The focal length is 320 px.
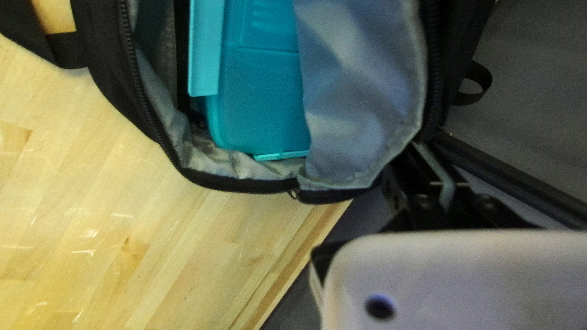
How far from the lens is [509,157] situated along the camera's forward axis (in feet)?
1.72

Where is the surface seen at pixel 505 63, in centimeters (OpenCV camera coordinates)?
(38.8, -17.3, 57.5)

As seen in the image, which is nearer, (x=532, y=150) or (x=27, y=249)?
(x=27, y=249)

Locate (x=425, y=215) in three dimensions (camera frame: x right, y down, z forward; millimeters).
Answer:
(46, 19, 107)

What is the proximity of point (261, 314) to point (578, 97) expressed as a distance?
607mm

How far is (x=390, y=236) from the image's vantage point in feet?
0.26

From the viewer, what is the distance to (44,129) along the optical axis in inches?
9.86

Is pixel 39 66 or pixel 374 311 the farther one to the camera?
pixel 39 66

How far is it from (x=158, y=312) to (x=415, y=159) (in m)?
0.40

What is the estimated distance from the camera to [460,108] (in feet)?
1.98

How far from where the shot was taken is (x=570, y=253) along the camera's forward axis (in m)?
0.07

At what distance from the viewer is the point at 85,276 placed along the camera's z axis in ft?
1.09

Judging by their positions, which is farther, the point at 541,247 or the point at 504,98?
the point at 504,98

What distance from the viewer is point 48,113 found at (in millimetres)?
247

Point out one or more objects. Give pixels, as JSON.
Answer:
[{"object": "turquoise lunch box", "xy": [260, 110]}]

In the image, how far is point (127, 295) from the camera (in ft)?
1.22

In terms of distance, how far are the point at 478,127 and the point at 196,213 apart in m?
0.50

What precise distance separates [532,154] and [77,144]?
610 millimetres
